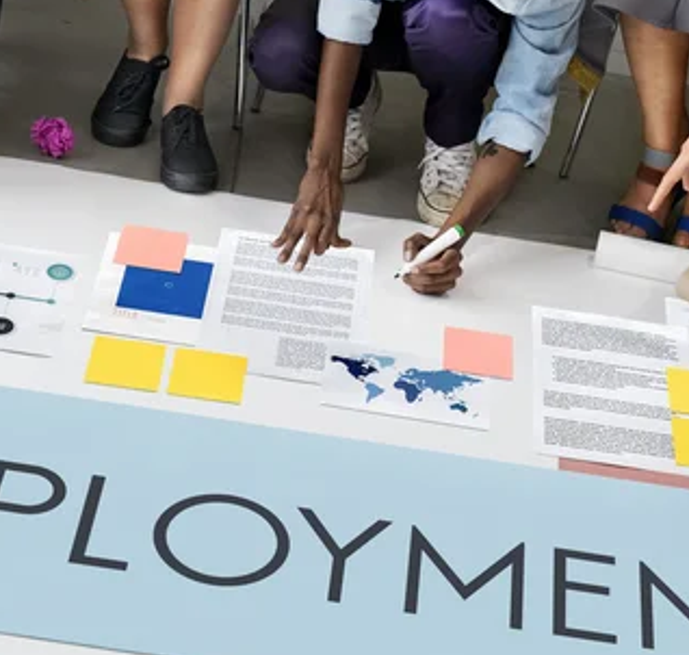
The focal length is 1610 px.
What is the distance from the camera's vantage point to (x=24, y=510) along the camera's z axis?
2.05 metres

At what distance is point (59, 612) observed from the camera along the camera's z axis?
6.31ft

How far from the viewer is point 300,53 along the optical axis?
9.43 ft

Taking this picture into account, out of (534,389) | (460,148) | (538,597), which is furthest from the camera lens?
(460,148)

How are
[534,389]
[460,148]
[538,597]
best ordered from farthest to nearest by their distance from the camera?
[460,148], [534,389], [538,597]

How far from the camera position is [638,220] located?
2930 mm

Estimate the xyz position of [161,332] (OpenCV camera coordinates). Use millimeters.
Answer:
(-276, 8, 2417)

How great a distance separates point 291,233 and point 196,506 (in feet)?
2.17

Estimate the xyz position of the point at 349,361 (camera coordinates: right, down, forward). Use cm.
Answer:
(1, 5, 243)

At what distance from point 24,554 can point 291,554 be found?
34cm

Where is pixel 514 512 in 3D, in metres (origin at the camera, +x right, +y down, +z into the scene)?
(0.23, 0.26, 2.22)

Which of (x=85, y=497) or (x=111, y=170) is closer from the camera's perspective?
(x=85, y=497)

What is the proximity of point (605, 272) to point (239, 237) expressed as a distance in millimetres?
638

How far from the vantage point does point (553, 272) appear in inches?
109

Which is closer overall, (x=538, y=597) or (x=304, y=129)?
(x=538, y=597)

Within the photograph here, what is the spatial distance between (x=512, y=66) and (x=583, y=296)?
40 centimetres

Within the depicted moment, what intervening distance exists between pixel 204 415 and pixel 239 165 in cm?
85

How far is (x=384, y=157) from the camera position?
10.3ft

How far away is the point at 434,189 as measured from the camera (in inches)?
115

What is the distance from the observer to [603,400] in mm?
2468

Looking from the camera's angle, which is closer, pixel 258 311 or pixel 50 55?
pixel 258 311

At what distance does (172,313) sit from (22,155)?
60cm

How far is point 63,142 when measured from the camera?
2882 mm
